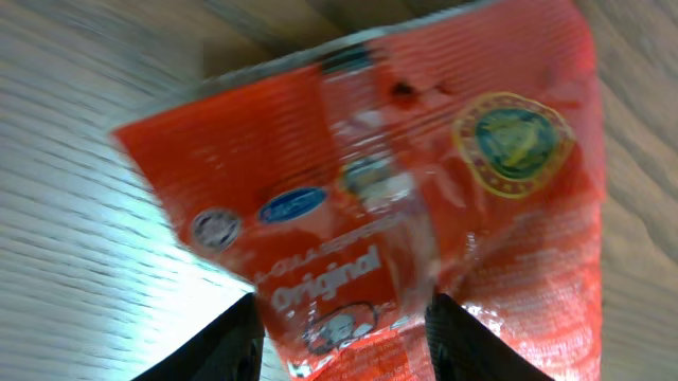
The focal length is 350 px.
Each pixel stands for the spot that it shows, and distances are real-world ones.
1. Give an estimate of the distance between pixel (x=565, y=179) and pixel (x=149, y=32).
Approximately 10.4 centimeters
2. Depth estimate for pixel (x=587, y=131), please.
Approximately 8.6 centimeters
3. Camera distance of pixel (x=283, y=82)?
Approximately 6.9 centimeters
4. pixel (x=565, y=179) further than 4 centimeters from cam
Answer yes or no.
Yes
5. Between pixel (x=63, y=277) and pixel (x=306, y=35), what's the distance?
Approximately 9.1 centimeters
